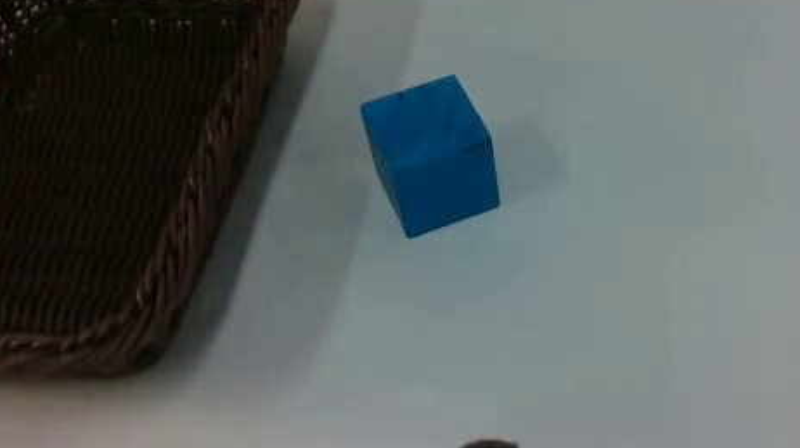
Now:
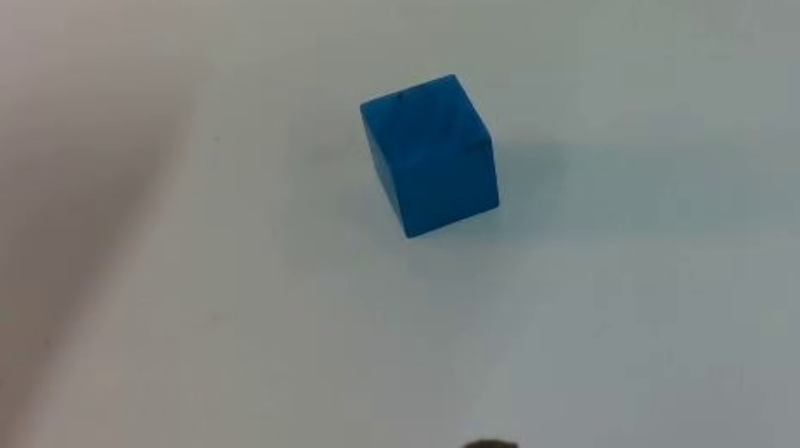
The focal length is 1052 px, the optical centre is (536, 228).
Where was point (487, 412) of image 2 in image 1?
[488, 411]
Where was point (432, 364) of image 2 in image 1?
[433, 363]
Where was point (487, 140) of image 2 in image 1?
[487, 140]
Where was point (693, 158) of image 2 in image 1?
[694, 157]
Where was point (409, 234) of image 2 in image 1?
[410, 234]
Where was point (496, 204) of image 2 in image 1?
[497, 204]
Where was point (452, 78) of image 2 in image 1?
[453, 79]
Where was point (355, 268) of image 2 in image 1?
[357, 268]
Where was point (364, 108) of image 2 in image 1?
[365, 107]
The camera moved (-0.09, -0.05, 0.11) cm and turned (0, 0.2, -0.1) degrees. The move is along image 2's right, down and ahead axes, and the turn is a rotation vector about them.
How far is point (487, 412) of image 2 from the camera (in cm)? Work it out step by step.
Match in image 1: (488, 411)
Lens distortion: small
Without the rotation = (488, 411) rotated by (0, -0.2, 0.1) degrees = (484, 411)
Shift in x = 484 - 487 = -3 px, too small to triangulate
Depth by eye ≈ 44.4 cm
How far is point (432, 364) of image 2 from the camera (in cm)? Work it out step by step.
Match in image 1: (433, 363)
Lens distortion: small
Without the rotation = (433, 363) rotated by (0, -0.2, 0.1) degrees = (429, 363)
Shift in x = 429 - 432 = -3 px, too small to triangulate
Depth by eye ≈ 46.1 cm
